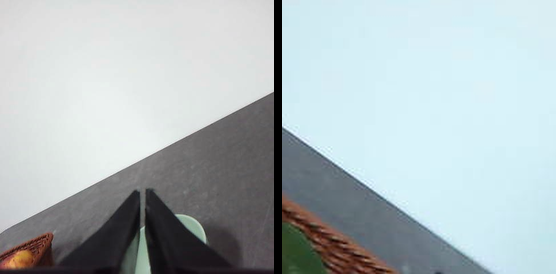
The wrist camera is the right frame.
Query: Depth estimate for the spot at pixel [448, 148], please.
Result: ~76.3 cm
Query: From where the camera stands, is the spot at pixel [343, 266] or the spot at pixel [533, 125] closer?
Result: the spot at pixel [343, 266]
Query: How far does the spot at pixel [330, 122] lie from the point of view of this shot?
Result: ~73.8 cm
Query: Measure how far the spot at pixel [343, 266] and the spot at pixel [422, 110] are from each other.
Result: ~32.9 cm
